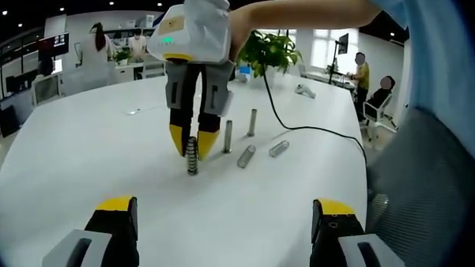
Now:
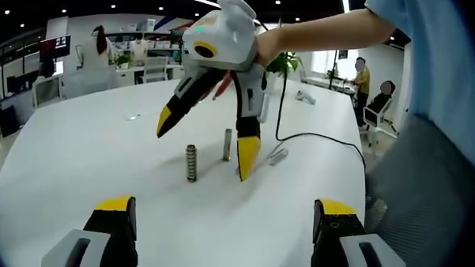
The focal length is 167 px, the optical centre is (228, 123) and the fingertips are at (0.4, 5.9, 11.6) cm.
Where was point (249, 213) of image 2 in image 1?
[250, 207]
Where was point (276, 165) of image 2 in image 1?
[277, 157]
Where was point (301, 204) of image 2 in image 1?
[302, 197]
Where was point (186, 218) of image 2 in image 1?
[186, 212]
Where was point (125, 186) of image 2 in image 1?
[124, 182]
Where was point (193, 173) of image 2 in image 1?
[193, 165]
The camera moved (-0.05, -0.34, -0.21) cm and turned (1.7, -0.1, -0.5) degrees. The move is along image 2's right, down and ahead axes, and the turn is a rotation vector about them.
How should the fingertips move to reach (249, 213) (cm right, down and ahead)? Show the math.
Match in image 1: (250, 207)
Lens distortion: too large to triangulate
Depth ≈ 18.6 cm
Right of the camera ≈ 2.6 cm
Down from the camera ≈ 11.2 cm
From the fingertips = (right, down, depth) − fingertips = (2.6, 11.2, 18.6) − (0.4, 5.9, 11.6) = (2.2, 5.3, 7.0) cm
Would the fingertips close on that exact spot? no
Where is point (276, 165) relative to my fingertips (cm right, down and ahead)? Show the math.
Match in image 1: (277, 157)
Lens distortion: small
Without the rotation = (277, 157) rotated by (-1.7, 0.1, 0.5) degrees = (277, 163)
Disparity in y = 163 − 165 = -2 px, too small to triangulate
Depth ≈ 28.8 cm
Right of the camera ≈ 8.7 cm
Down from the camera ≈ 7.6 cm
From the fingertips = (right, down, depth) − fingertips = (8.7, 7.6, 28.8) − (0.4, 5.9, 11.6) = (8.3, 1.7, 17.2) cm
Would the fingertips close on that exact spot? no
